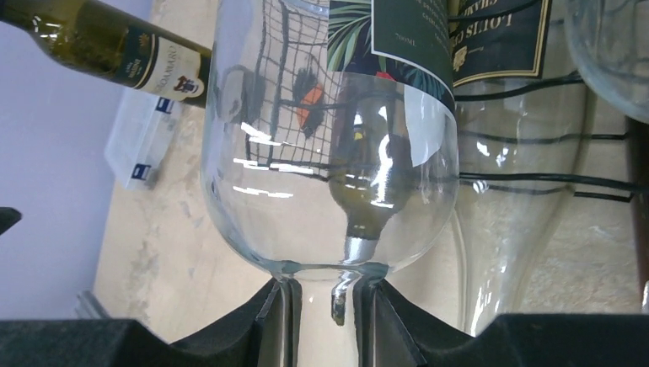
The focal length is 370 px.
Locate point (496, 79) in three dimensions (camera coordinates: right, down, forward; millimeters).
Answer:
(91, -55, 192)

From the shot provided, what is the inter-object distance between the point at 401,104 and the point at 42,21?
38.5cm

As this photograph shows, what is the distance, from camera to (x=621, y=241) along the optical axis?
0.216 meters

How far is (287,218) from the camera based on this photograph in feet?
0.348

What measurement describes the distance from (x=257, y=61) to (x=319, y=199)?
0.046m

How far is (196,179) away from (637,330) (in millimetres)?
550

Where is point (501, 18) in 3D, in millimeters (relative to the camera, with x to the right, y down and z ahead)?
(94, -88, 193)

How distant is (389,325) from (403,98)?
62 mm

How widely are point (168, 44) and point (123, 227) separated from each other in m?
0.422

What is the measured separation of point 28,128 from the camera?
648mm

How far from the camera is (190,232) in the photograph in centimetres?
53.2

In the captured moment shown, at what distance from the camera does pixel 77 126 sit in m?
0.697

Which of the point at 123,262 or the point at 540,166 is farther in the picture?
the point at 123,262

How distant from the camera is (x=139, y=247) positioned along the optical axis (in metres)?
0.633

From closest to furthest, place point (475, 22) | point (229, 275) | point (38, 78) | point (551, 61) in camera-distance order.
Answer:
point (551, 61) < point (475, 22) < point (229, 275) < point (38, 78)

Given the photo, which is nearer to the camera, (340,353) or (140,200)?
(340,353)

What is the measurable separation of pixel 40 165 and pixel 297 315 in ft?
2.478

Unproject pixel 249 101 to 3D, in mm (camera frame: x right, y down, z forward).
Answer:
(-22, -24, 110)

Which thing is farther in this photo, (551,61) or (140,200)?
(140,200)

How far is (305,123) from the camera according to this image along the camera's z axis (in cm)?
10.5

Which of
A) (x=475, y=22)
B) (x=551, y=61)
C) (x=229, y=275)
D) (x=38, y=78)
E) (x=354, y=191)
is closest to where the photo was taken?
(x=354, y=191)

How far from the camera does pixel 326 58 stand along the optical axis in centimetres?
10.4

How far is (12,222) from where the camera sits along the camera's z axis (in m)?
0.373
